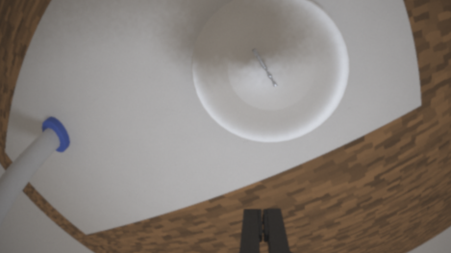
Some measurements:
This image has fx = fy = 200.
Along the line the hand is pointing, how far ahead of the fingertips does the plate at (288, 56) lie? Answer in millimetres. The plate at (288, 56): 193 millimetres.
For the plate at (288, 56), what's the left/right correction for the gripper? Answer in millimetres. Best guess: 45 millimetres to the right.
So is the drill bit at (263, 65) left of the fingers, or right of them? Right, as far as I can tell.
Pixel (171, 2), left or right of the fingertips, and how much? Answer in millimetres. Probably 109 millimetres to the left.
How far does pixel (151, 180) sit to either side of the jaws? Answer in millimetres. About 214 millimetres to the left, I think.
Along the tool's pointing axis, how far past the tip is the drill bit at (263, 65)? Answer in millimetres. That'd be 188 millimetres.
